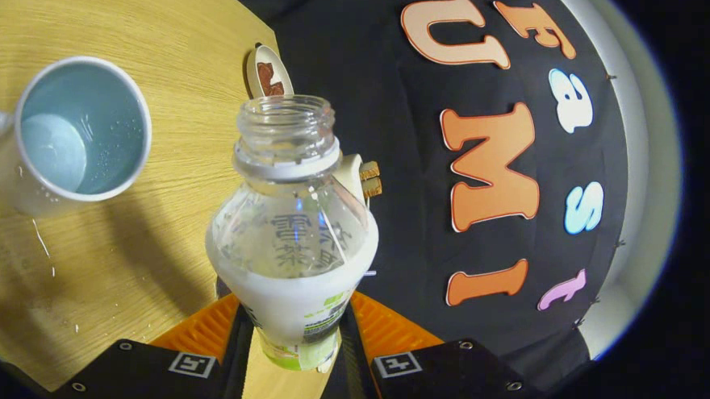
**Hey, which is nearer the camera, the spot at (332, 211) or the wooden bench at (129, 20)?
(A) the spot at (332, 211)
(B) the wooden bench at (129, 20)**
A

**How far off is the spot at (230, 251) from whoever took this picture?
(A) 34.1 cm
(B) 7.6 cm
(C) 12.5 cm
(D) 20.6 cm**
B

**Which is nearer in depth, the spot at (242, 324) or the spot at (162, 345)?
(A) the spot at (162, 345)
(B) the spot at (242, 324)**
A

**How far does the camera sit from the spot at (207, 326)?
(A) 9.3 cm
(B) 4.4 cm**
A

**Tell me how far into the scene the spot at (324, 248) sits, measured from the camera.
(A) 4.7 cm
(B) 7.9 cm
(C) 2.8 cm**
B

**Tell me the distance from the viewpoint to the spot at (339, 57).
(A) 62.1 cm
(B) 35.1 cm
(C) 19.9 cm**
A

